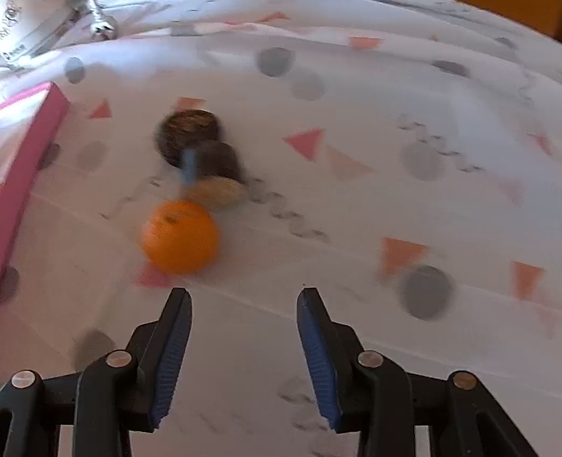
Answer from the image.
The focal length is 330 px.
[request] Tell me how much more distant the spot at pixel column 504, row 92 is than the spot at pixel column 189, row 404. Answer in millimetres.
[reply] 43 millimetres.
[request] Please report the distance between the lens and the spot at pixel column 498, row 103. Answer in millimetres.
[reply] 189 millimetres.
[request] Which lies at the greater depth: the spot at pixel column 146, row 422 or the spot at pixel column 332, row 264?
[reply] The spot at pixel column 332, row 264.
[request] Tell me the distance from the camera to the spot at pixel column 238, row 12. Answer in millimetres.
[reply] 287 millimetres.
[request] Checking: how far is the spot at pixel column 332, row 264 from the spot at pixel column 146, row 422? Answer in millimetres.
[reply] 129 millimetres.
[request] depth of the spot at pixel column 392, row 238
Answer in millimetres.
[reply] 177 millimetres.
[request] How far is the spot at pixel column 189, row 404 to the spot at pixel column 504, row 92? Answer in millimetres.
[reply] 290 millimetres.
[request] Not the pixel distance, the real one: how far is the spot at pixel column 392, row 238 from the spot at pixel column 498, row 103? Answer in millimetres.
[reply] 136 millimetres.
